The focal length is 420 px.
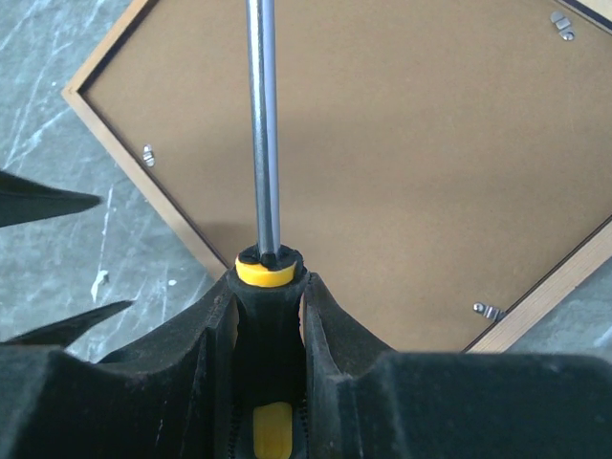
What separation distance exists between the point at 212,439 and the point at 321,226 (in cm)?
25.6

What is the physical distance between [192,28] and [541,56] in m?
0.296

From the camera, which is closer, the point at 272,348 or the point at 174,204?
the point at 272,348

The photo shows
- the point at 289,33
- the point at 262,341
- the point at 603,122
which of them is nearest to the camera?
the point at 262,341

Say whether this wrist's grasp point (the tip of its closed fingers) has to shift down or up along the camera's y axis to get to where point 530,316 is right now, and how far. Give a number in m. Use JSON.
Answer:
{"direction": "down", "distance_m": 0.041}

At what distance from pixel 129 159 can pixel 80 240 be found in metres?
0.097

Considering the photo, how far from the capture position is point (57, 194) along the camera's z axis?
0.249 meters

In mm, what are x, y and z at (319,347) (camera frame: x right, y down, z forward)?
(3, 23, 80)

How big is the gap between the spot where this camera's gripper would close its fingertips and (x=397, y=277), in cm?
18.3

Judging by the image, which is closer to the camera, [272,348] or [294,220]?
[272,348]

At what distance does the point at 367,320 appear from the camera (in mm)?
316

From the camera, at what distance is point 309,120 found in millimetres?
344

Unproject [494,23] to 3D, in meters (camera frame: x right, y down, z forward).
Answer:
(0.140, -0.154, 0.312)

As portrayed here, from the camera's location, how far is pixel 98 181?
0.400 m

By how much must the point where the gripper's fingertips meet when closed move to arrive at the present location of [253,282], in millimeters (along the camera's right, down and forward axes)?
(-3, -3, -31)

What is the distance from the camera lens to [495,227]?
0.298 meters

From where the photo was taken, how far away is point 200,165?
36.3 centimetres

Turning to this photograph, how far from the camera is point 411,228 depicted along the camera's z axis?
1.029 feet

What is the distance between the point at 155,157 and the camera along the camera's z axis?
0.378m

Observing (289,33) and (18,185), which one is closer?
(18,185)

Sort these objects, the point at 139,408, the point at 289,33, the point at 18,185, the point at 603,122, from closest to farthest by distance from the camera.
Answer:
the point at 139,408 → the point at 18,185 → the point at 603,122 → the point at 289,33

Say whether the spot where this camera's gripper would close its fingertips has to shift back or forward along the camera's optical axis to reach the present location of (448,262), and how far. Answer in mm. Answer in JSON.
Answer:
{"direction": "forward", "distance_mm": 155}

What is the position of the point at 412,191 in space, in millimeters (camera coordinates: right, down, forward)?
(80, -28, 316)

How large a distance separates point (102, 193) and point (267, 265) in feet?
1.116

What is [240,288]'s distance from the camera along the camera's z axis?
0.386 feet

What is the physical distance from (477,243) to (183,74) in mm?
294

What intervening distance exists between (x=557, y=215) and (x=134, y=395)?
31.0 centimetres
